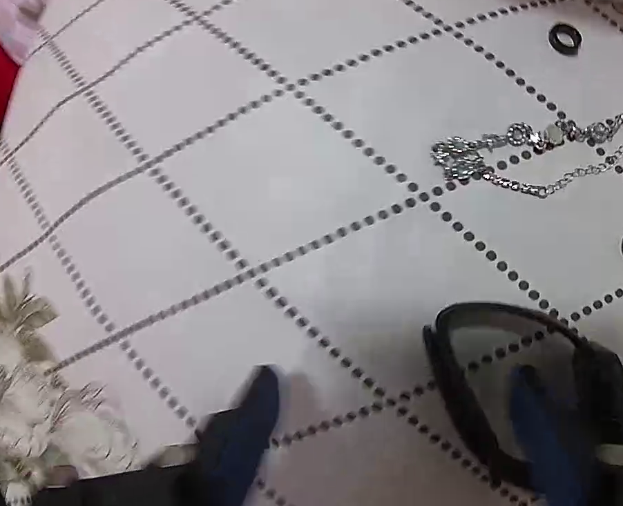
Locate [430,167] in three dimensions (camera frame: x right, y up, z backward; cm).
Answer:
(3.8, 2.8, -13.2)

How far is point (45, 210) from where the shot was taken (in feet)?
0.547

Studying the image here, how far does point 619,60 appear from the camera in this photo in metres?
0.119

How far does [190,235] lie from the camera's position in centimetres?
14.8

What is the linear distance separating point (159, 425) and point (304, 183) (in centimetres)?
10.5

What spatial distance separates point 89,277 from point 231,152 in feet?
0.255

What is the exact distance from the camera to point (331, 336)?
0.134 m

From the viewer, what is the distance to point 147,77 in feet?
0.526

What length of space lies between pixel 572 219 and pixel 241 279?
113 mm

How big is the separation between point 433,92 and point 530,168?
1.65 inches

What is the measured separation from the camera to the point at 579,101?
122 millimetres

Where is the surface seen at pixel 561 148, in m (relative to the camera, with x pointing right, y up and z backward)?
(0.083, 0.037, -0.123)

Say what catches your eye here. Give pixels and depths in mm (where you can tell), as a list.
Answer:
- sparkly silver bracelet [537, 154]
- black smartwatch [608, 391]: 89 mm
- white dotted-grid tablecloth [226, 177]: 147 mm

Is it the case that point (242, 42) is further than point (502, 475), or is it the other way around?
point (242, 42)

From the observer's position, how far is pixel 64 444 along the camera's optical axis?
15.6 cm

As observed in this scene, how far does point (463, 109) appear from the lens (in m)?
0.131

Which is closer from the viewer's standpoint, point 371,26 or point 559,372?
point 559,372
